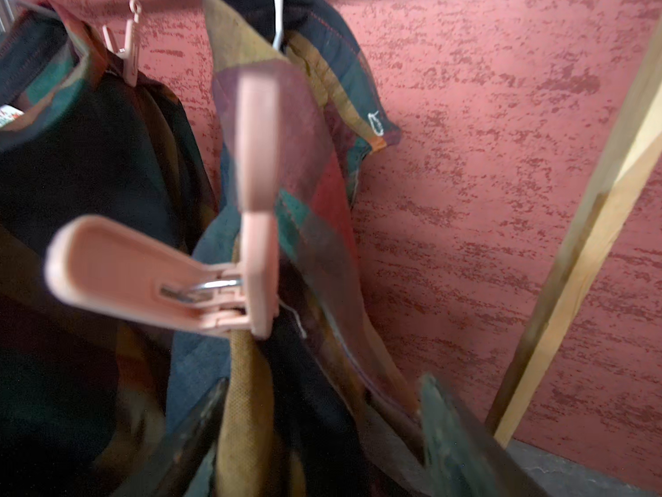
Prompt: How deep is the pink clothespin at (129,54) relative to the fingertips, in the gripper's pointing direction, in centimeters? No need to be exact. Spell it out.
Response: Twenty-seven centimetres.

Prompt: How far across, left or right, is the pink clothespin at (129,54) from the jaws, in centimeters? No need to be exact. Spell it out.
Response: Left: twenty centimetres.

